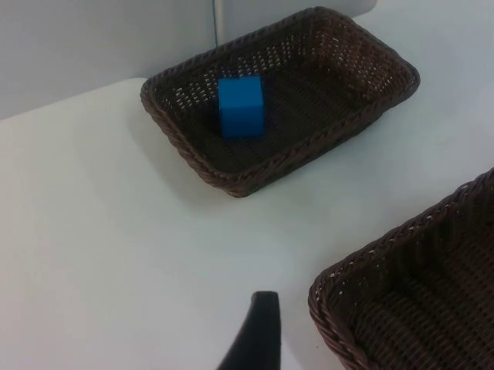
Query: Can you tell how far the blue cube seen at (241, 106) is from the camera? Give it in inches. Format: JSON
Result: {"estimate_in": 20.8}
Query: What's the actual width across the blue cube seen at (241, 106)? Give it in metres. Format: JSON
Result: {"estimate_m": 0.051}
